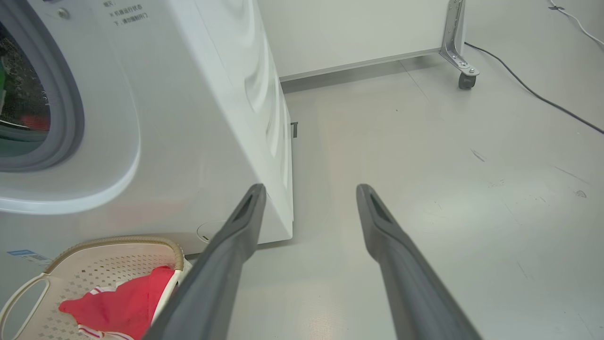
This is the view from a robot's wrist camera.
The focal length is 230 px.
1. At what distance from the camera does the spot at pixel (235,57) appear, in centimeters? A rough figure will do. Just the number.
29
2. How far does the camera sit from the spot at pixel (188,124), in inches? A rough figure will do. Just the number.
10
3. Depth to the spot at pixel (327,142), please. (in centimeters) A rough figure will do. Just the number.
65
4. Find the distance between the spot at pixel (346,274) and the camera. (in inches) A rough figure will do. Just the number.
16
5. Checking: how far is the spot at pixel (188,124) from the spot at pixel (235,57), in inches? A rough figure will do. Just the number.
4
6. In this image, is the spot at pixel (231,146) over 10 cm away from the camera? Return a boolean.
true
